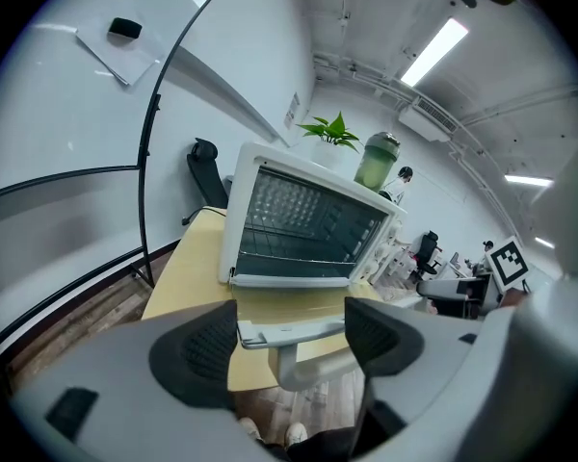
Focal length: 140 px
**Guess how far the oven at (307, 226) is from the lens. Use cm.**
55.5 cm

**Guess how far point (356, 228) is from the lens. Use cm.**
39.7 cm

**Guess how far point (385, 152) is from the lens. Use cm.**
27.2 cm

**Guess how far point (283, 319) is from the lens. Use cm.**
26.0 cm

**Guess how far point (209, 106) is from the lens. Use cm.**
86.6 cm

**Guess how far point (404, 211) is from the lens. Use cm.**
31.3 cm

